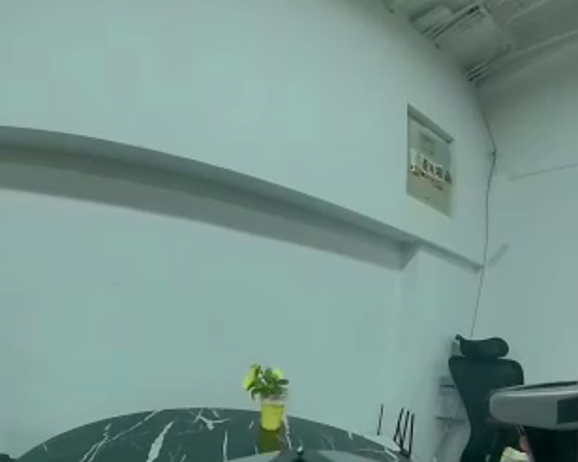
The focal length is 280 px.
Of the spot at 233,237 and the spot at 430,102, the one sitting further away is the spot at 430,102.
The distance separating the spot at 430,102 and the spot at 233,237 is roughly 147.6 centimetres.
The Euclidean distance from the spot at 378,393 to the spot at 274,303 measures 79.1 centimetres.
